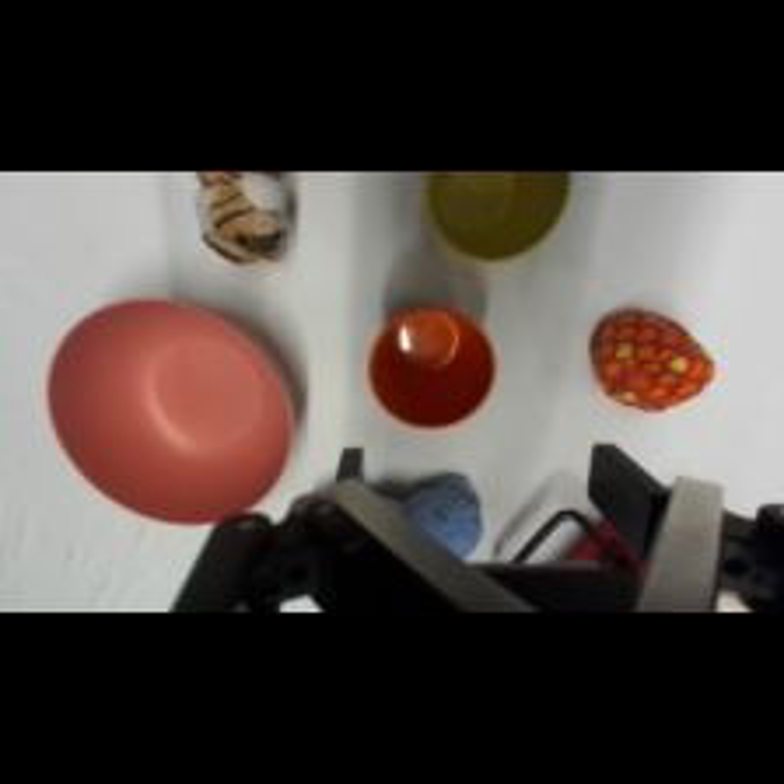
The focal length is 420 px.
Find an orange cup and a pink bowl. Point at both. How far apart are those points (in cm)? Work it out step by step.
Orange cup: at (435, 369), depth ≈ 33.2 cm
Pink bowl: at (166, 411), depth ≈ 35.3 cm
Offset in the image plane ≈ 22.5 cm
Depth offset = 35.3 - 33.2 = 2.1 cm
Straight-line distance = sqrt(offset in the image plane^2 + depth offset^2) = sqrt(22.5^2 + 2.1^2) = 22.6 cm
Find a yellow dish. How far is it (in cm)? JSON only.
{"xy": [484, 215], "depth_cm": 29.6}
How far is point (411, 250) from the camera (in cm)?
30.8
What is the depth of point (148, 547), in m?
0.408
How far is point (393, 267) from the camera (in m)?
0.313
